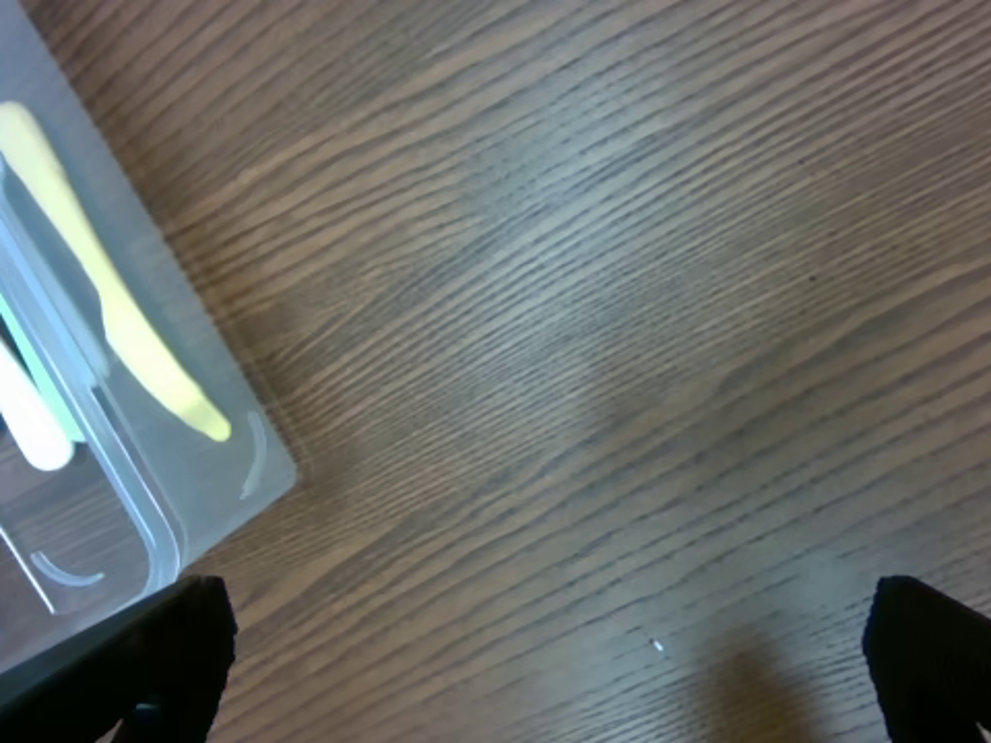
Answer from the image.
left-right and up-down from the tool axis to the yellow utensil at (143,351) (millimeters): 173 to the left / 42 down
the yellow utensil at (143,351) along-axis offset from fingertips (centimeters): 19.3
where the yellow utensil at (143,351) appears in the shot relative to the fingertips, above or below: above
